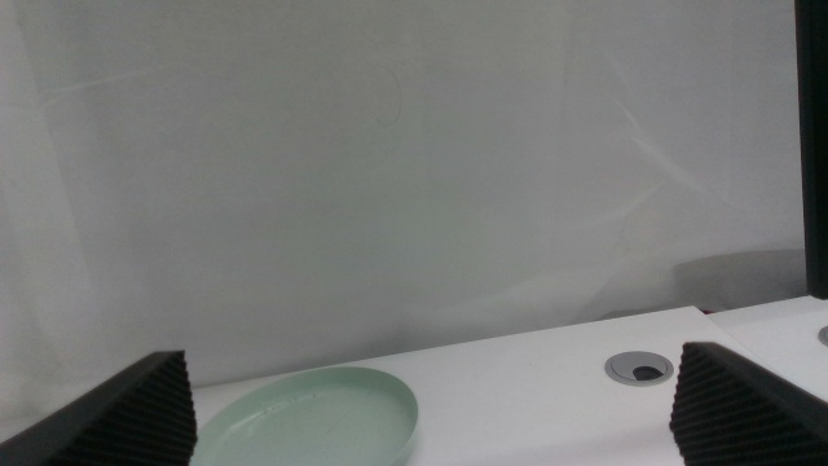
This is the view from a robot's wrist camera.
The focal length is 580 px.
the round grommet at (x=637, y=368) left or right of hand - right
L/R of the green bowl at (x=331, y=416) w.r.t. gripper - left
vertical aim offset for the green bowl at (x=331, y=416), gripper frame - 24.9 centimetres down
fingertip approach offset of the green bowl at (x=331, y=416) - 32.1 centimetres
